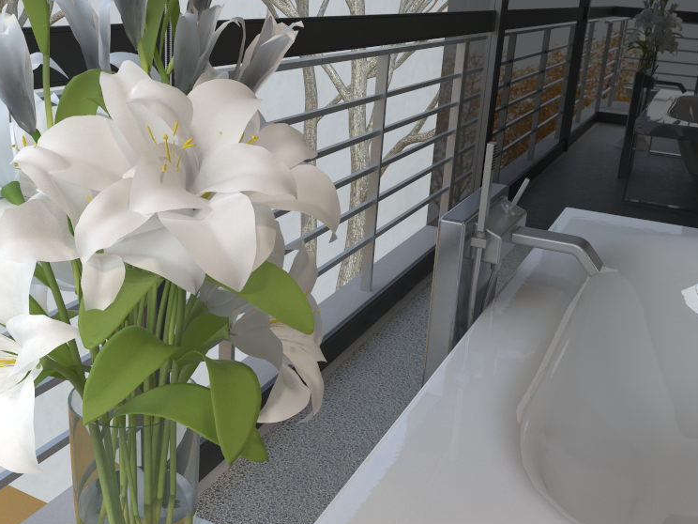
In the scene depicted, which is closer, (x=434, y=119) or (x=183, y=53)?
(x=183, y=53)

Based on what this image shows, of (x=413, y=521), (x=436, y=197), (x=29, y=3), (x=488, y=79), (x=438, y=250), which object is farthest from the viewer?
(x=436, y=197)

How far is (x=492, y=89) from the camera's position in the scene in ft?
12.8

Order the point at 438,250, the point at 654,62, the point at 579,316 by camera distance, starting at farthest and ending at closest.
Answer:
the point at 654,62 → the point at 579,316 → the point at 438,250

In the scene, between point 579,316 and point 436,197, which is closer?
point 579,316

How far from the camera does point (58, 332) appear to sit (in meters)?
0.69

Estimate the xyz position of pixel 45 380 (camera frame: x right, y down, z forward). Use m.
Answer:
(-1.40, 0.55, 3.84)

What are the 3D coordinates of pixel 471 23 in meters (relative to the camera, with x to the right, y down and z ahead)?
(0.51, -0.99, 3.44)

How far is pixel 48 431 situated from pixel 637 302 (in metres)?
1.73

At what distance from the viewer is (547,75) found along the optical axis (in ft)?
12.6

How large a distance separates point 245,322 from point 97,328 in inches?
7.9

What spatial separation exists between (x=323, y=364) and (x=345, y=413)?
276 millimetres

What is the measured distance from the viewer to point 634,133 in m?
3.75

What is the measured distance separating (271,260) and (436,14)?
2.37 meters

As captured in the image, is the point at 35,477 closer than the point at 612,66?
Yes

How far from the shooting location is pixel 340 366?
267 cm

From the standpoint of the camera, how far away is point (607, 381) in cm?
213

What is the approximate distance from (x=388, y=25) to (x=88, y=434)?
2008mm

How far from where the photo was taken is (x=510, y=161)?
4009 millimetres

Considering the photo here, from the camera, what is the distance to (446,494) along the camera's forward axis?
1.18 metres

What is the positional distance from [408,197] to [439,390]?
2704 millimetres

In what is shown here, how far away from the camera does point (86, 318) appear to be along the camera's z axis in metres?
0.66

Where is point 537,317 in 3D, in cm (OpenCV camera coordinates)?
(41, 12, 183)
